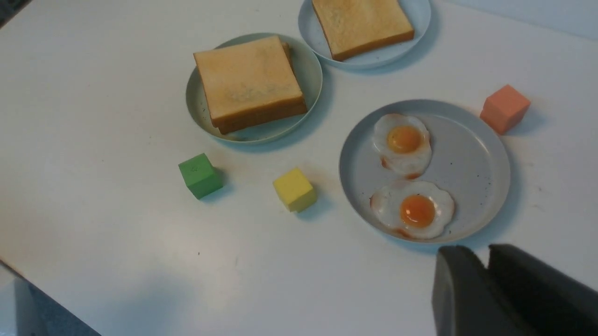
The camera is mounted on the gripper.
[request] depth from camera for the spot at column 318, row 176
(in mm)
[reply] 515 mm from the camera.
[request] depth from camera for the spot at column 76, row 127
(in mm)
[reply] 613 mm from the camera.
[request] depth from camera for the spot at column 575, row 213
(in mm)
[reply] 449 mm from the camera.
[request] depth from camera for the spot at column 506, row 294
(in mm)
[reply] 95 mm from the camera.
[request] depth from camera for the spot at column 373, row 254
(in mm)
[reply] 460 mm from the camera.
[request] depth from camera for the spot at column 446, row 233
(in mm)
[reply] 454 mm from the camera.
